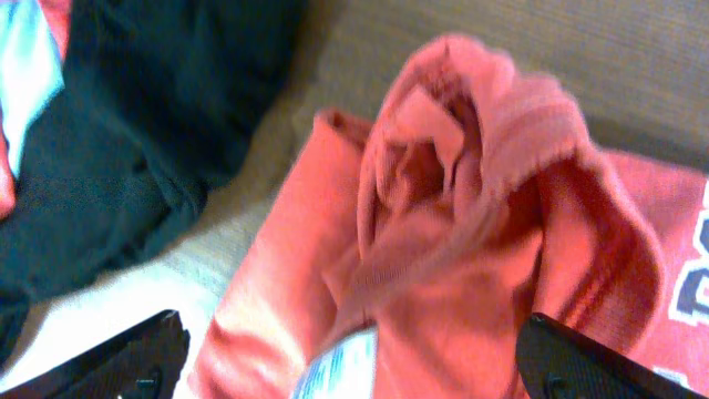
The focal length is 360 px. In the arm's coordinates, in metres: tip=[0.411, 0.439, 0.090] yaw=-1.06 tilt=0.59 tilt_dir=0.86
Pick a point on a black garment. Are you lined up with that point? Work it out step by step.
Black garment: pixel (175, 64)
Going straight down, the gripper lands at: (368, 312)
Error right in the picture ~ -0.108 m
Error up in the picture ~ 0.116 m
Picture right, in the arm's axes = (cos(yaw), sin(yaw)) = (cos(-1.06), sin(-1.06)) = (0.489, -0.872)
Picture up, in the arm's axes = (-sin(yaw), cos(yaw)) = (0.872, 0.489)
Move = error right * picture right + error up * picture up = -0.108 * (0.489, -0.872) + 0.116 * (0.872, 0.489) = (0.048, 0.151) m
Target = tip + move = (0.411, 0.439) + (0.048, 0.151) = (0.459, 0.590) m
Length of the move = sqrt(0.048**2 + 0.151**2) = 0.158 m
Lined up (within 0.02 m)? 0.158 >= 0.02, so no
